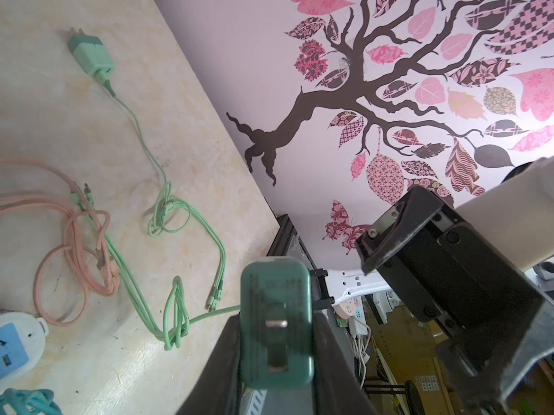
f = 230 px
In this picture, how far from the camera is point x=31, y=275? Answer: The camera is 22.9 centimeters from point x=31, y=275.
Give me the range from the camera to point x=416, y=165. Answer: Point x=416, y=165 sits about 61.6 centimeters away.
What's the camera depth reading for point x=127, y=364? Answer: About 27.6 centimeters from the camera.
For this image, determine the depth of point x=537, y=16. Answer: I'd say 44.6 centimeters.
